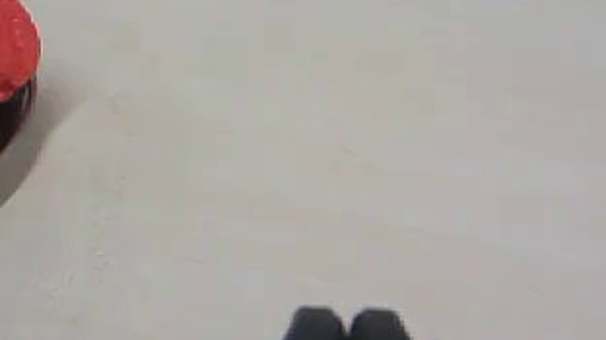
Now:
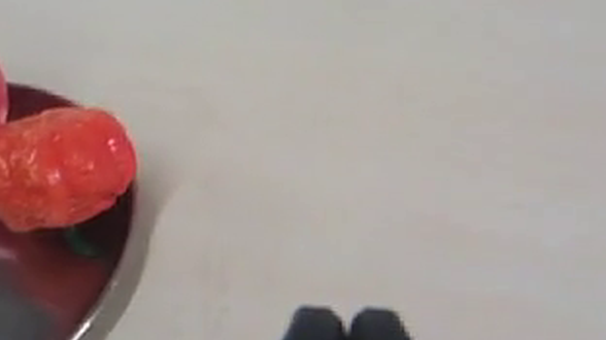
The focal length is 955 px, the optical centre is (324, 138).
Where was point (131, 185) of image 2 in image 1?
[29, 84]
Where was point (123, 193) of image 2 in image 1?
[20, 87]
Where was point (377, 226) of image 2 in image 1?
[299, 156]
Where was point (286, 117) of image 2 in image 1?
[211, 56]
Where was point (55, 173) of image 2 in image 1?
out of view
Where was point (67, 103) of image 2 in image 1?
out of view
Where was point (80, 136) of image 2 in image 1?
out of view
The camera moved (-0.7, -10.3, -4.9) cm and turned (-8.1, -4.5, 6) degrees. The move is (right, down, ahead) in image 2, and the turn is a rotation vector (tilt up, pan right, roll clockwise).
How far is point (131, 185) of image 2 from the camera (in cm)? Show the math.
Match in image 1: (29, 84)
Lens distortion: small
Corrected for the turn = (29, 84) rotated by (8.1, 4.5, -6) degrees = (94, -23)
Parallax in y = -23 - 185 = -208 px
Pixels from centre = -23 - 138 = -161 px
Depth = (focal length * move down - pixels from centre * move ahead) / parallax = (955 * (-10.3) - (-161) * (-4.9)) / (-208) = (-9836.5 - 788.9) / (-208) = -10625.4 / (-208) = 51.1 cm
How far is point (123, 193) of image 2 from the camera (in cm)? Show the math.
Match in image 1: (20, 87)
Lens distortion: small
Corrected for the turn = (20, 87) rotated by (8.1, 4.5, -6) degrees = (86, -19)
Parallax in y = -19 - 193 = -212 px
Pixels from centre = -19 - 138 = -157 px
Depth = (focal length * move down - pixels from centre * move ahead) / parallax = (955 * (-10.3) - (-157) * (-4.9)) / (-212) = (-9836.5 - 769.3) / (-212) = -10605.8 / (-212) = 50.0 cm
